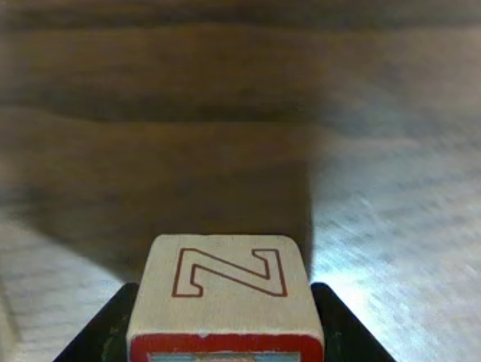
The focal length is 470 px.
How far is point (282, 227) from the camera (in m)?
0.10
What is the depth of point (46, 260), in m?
0.10
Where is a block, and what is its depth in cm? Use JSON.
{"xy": [223, 332], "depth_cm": 6.9}
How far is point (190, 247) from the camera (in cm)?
9.2
